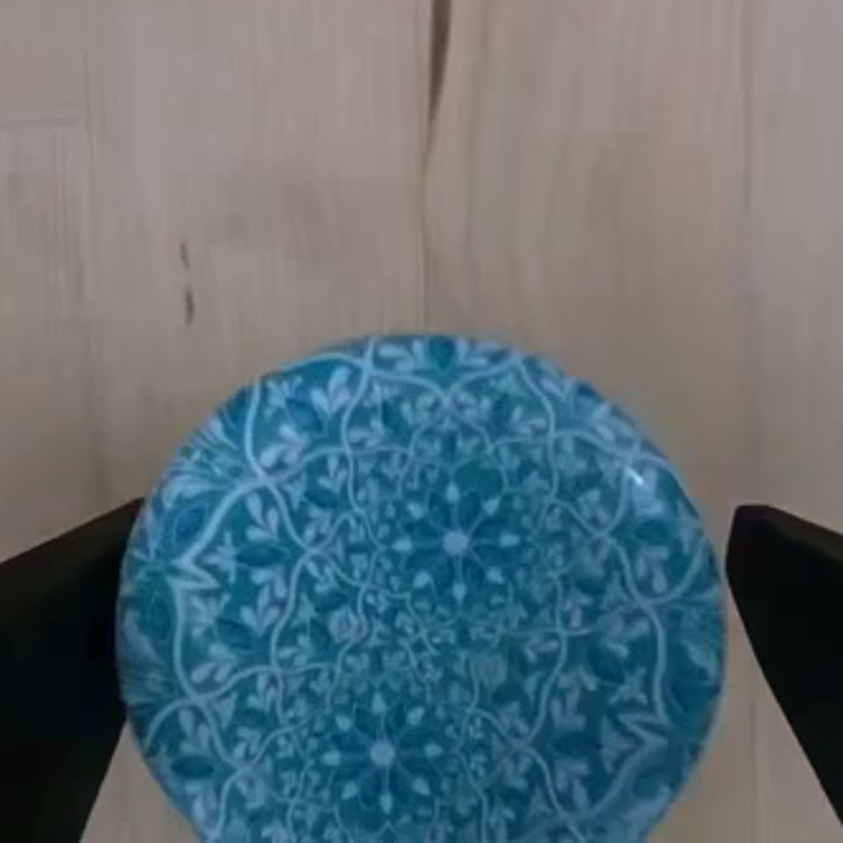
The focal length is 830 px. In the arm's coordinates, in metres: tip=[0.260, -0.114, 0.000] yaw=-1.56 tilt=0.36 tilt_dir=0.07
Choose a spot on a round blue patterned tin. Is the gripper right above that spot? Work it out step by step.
Round blue patterned tin: pixel (422, 623)
Spot straight below the gripper: (446, 538)
Error right in the picture ≈ -0.004 m
Error up in the picture ≈ -0.005 m
Picture right, in the arm's axes = (cos(yaw), sin(yaw)) = (cos(-1.56), sin(-1.56)) = (0.011, -1.000)
Picture up, in the arm's axes = (-sin(yaw), cos(yaw)) = (1.000, 0.011)
Move = error right × picture right + error up × picture up = -0.004 × (0.011, -1.000) + (-0.005) × (1.000, 0.011) = (-0.005, 0.004) m
Goal = tip + move = (0.260, -0.114) + (-0.005, 0.004) = (0.255, -0.110) m
Distance to move = √((-0.005)² + 0.004²) = 0.006 m
Lined up (within 0.02 m)? 0.006 < 0.02, so yes
